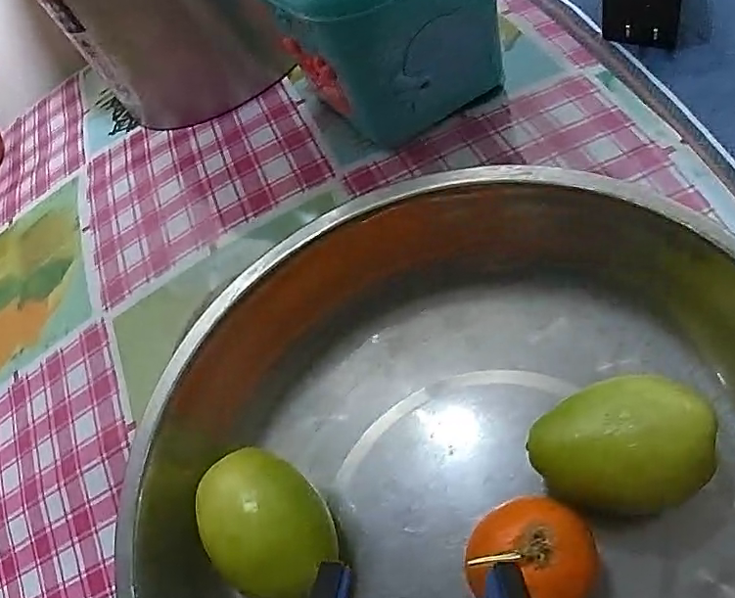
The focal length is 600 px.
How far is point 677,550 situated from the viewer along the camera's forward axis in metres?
0.151

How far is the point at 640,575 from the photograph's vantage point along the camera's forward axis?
15.2 centimetres

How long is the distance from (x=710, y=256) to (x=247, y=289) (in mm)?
150

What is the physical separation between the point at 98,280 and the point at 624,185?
0.234m

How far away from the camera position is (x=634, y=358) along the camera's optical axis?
0.599 ft

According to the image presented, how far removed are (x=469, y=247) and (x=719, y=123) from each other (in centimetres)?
13.3

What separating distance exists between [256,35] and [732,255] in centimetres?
24.4

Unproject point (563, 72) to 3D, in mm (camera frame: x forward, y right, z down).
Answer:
(259, 88, -110)

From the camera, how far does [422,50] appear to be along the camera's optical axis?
21.9 cm

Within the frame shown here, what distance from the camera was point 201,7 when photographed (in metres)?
0.264

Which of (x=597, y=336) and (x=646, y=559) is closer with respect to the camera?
(x=646, y=559)

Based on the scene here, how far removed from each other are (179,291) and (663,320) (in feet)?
0.633

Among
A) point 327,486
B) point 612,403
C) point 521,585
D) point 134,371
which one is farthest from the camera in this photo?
point 134,371

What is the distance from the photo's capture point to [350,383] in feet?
0.682

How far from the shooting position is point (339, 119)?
279mm

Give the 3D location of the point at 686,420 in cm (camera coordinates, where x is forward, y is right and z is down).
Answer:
(13.8, 8.3, 2.9)

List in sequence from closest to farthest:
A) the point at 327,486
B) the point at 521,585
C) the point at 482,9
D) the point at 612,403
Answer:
the point at 521,585
the point at 612,403
the point at 327,486
the point at 482,9

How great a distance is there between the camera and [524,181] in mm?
191

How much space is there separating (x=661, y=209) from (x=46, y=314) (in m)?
0.277

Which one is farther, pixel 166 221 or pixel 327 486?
pixel 166 221

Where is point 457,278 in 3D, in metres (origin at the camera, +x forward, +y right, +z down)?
(0.208, 0.031, -0.007)

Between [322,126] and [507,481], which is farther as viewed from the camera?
[322,126]

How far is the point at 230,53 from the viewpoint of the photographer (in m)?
0.288
